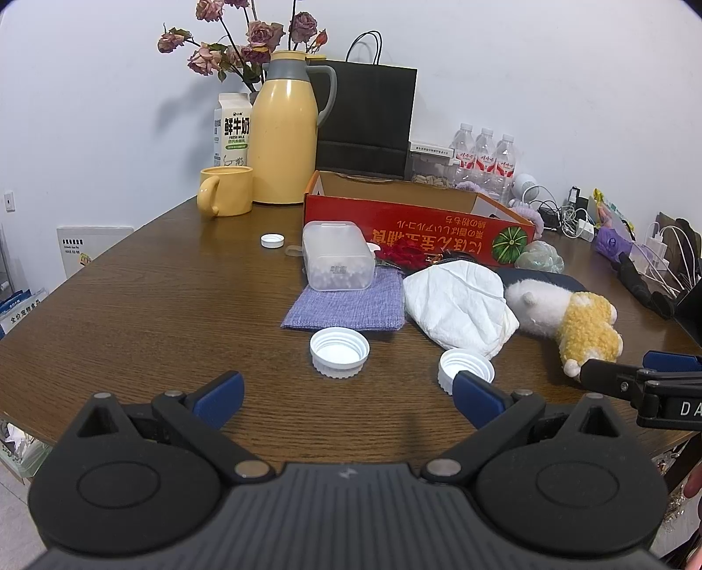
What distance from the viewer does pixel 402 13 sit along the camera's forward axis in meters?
0.620

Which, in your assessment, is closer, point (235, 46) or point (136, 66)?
point (235, 46)

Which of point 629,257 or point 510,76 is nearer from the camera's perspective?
point 629,257

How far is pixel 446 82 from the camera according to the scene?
0.713m

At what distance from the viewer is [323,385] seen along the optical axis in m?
0.213

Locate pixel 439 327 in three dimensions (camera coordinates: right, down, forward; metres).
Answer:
(0.075, 0.028, 0.263)

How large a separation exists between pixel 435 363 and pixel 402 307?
54 mm

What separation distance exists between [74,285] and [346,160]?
2.027 feet

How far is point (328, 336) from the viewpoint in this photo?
9.26 inches

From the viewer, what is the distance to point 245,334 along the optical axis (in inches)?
9.92

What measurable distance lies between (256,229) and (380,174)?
1.232ft

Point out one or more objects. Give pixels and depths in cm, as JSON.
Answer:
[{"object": "purple fabric mat", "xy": [345, 303], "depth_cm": 29.7}, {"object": "bench", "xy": [154, 316], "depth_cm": 25.7}]

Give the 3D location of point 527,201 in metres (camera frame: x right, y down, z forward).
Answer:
(0.503, -0.260, 0.803)

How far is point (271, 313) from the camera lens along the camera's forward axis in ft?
0.927

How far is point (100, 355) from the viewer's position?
20.2 cm

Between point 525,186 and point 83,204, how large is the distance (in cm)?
143.4

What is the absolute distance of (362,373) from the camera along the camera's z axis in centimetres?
22.7

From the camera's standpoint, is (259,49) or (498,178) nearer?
(259,49)
